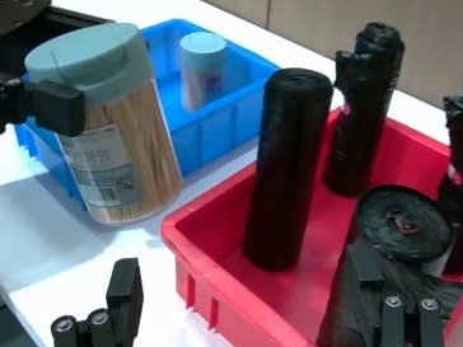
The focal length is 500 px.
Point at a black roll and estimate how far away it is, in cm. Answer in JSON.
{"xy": [298, 93], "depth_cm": 31.1}
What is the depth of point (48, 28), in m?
0.25
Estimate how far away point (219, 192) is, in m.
0.36
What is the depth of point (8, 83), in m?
0.19
